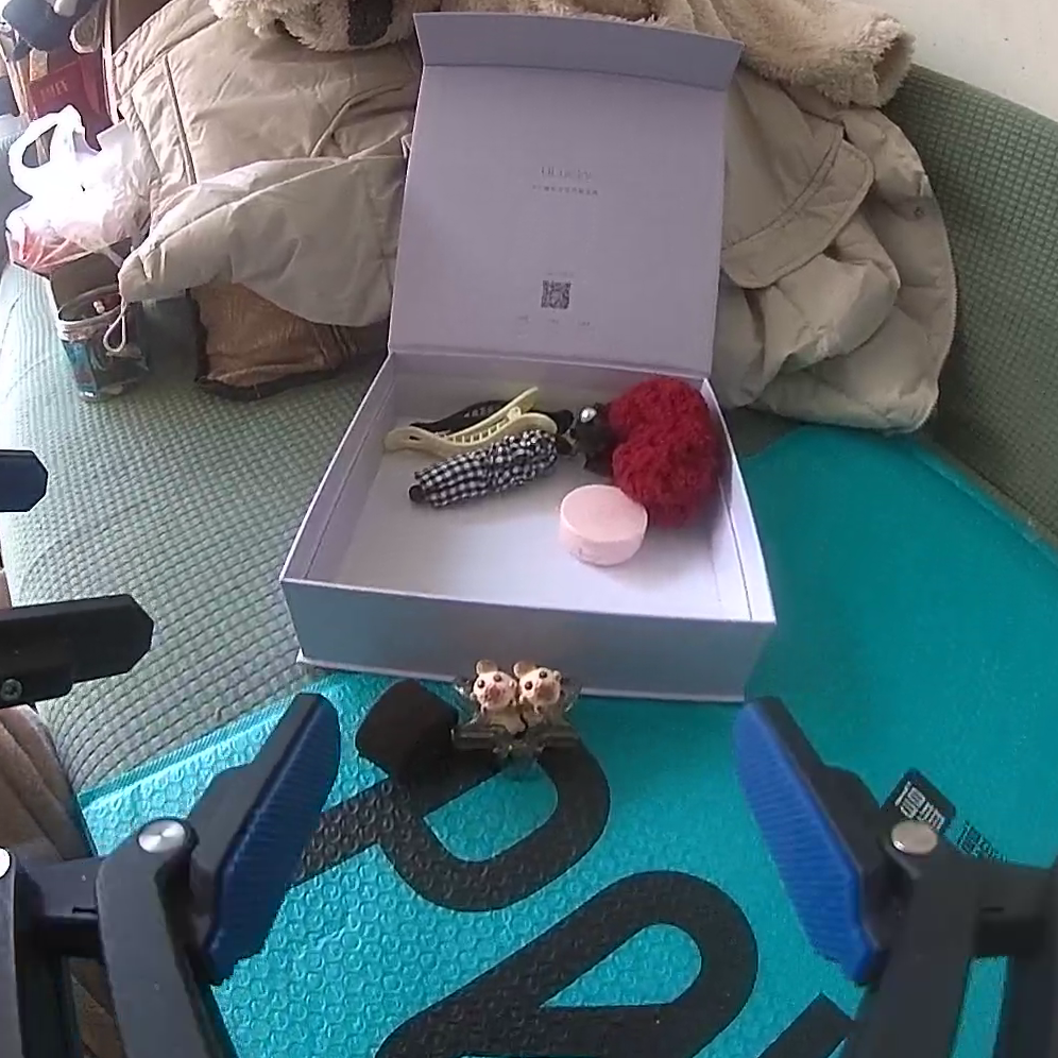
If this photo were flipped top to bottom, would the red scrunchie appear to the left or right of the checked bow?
Right

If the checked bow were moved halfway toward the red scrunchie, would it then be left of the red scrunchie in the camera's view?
Yes

